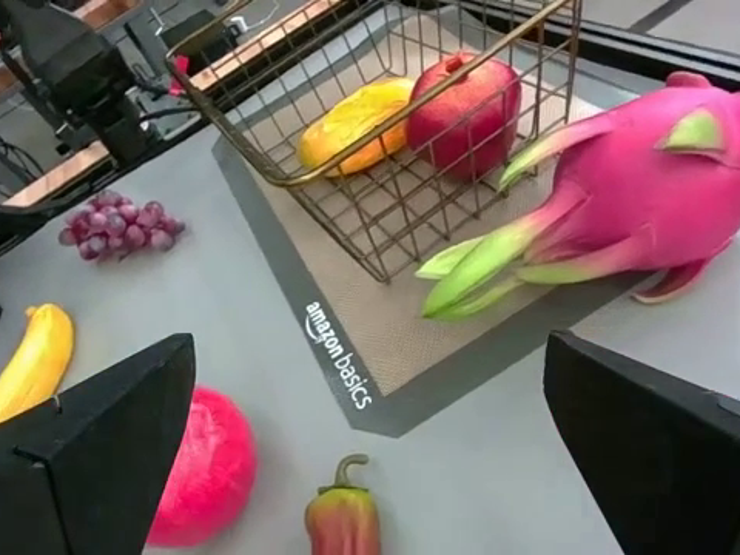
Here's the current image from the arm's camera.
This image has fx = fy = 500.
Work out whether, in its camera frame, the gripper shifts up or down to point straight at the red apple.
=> up
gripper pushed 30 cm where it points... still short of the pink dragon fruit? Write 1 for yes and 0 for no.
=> 0
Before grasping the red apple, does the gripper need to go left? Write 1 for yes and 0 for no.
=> 0
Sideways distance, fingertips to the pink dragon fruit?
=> 12.2 cm to the right
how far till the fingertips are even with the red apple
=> 22.9 cm
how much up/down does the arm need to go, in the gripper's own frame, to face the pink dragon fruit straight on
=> 1.0 cm up
